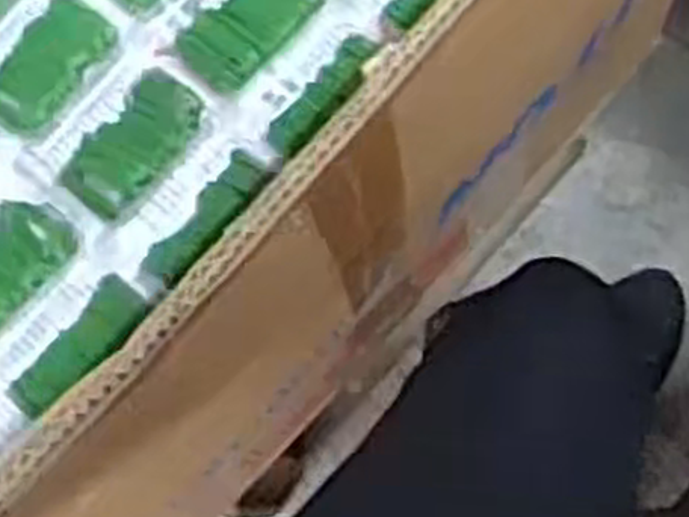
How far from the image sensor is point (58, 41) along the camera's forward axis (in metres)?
0.547

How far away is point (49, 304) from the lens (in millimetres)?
509

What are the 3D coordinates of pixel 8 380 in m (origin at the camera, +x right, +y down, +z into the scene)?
(-0.137, 0.050, 0.501)

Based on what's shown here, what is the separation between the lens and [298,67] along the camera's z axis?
537 millimetres

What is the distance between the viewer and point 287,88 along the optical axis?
53.4 cm

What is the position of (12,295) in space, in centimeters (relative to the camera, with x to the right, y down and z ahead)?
(-13.7, 1.6, 50.8)

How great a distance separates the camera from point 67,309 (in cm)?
51.0

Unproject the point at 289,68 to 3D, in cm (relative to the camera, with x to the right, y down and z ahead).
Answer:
(-2.4, -8.3, 53.8)

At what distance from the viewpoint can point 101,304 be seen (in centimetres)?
51.2

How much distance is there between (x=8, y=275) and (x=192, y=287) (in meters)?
0.139

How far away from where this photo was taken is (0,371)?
1.645 feet

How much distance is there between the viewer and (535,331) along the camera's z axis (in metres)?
0.662

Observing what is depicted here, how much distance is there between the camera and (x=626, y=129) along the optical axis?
1.189 metres
